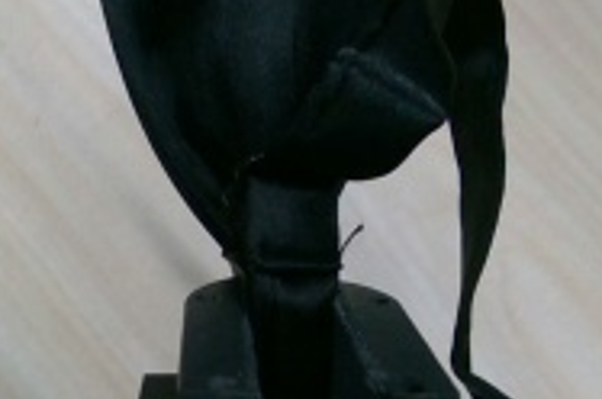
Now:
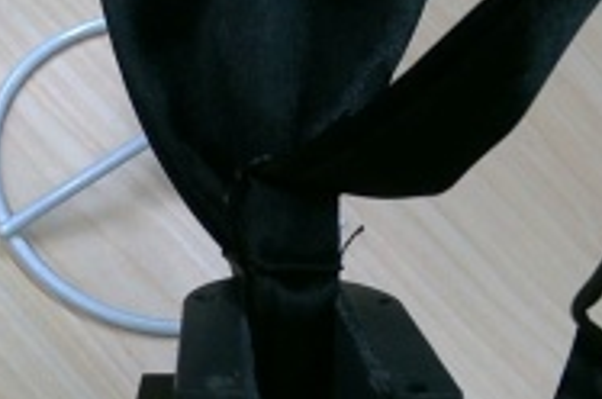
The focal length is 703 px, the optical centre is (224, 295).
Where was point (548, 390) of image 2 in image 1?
out of view
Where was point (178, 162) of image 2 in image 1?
on the gripper
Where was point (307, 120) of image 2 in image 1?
moved
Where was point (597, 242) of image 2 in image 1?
out of view
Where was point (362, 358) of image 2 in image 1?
on the gripper
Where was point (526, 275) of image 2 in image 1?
out of view
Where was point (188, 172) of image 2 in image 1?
on the gripper
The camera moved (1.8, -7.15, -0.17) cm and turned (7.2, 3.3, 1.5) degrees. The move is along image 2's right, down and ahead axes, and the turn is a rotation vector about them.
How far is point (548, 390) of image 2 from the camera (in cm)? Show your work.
In image 1: out of view, so can't triangulate
Depth by eye ≈ 27.4 cm
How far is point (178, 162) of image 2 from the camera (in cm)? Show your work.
In image 1: it moves with the camera, so can't triangulate
Depth by eye ≈ 10.1 cm
